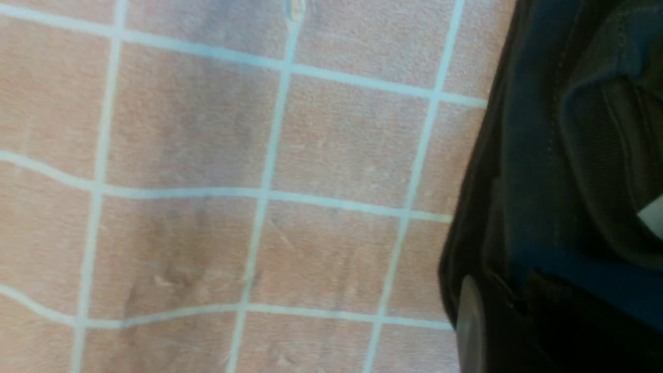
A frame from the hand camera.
In camera coordinates, the surface at (317, 222) has a depth of 15.5 centimeters.
In this image, the depth of the surface at (293, 273) is roughly 15.8 centimeters.
The distance from the surface at (418, 221) to the surface at (317, 222) is 3.4 centimeters.
Along the camera's viewing axis, the surface at (55, 184) is 13.6 centimeters out.
From the viewpoint of this photo, the surface at (156, 304) is 15.1 centimeters away.
